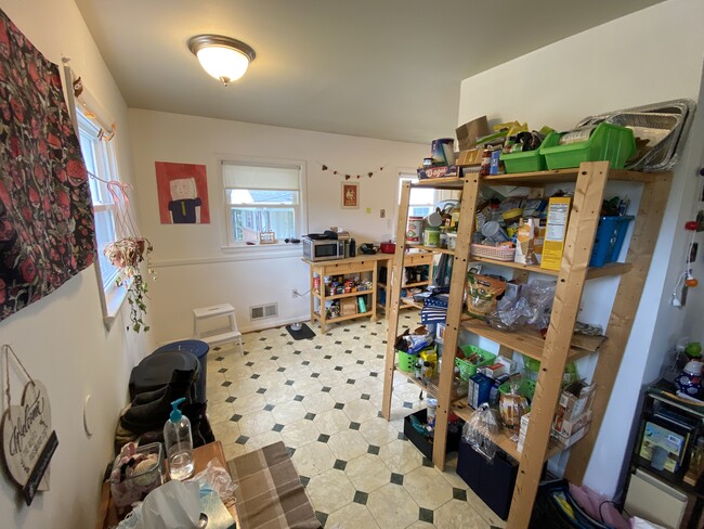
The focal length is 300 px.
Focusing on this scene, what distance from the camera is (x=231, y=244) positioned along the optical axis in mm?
3443

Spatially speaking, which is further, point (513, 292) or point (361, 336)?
point (361, 336)

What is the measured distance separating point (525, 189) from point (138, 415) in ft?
7.72

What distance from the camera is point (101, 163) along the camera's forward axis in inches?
74.1

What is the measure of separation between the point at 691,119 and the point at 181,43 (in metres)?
2.30

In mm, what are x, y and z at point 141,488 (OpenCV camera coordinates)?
(-700, 743, 1002)

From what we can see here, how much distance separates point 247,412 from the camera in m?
2.31

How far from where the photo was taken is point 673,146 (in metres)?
1.12

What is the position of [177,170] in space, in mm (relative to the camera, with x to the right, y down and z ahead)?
(-1756, -941, 3027)

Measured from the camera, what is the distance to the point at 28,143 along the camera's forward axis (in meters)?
0.74

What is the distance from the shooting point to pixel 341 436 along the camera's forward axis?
2.08m

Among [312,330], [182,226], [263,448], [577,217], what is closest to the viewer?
[577,217]

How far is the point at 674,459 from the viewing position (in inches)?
50.0

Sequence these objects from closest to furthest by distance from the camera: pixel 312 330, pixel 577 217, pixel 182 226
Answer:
pixel 577 217 → pixel 182 226 → pixel 312 330

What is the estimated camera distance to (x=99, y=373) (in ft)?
4.20

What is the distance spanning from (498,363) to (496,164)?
3.75 feet

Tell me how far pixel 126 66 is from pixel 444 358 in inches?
104

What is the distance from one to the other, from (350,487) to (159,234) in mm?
2826

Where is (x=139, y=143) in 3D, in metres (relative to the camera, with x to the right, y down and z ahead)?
(-2.01, -1.14, 2.85)

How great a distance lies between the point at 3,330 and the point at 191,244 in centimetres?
279

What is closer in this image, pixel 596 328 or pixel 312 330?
pixel 596 328

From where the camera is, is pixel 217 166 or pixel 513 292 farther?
pixel 217 166

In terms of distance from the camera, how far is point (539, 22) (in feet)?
4.45
